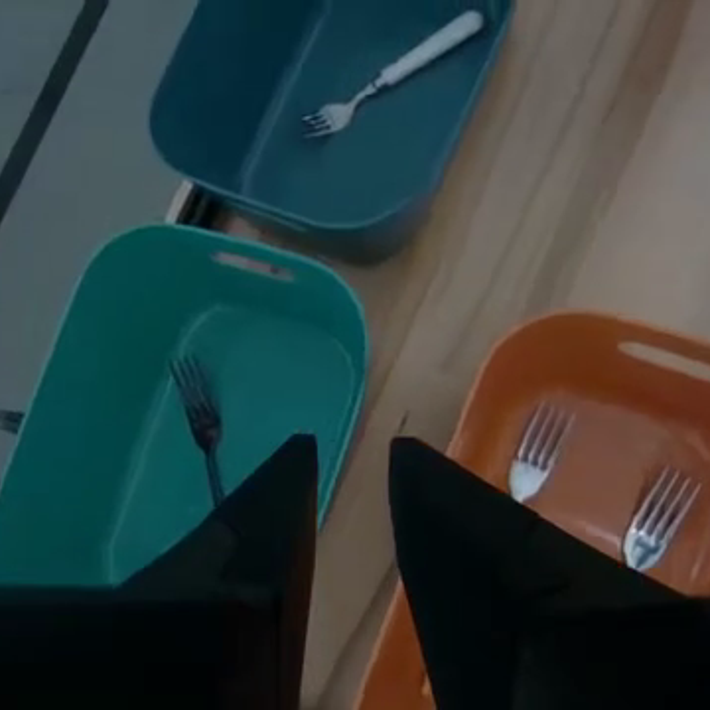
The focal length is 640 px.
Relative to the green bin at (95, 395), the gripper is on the right.
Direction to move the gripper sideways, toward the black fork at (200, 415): left.
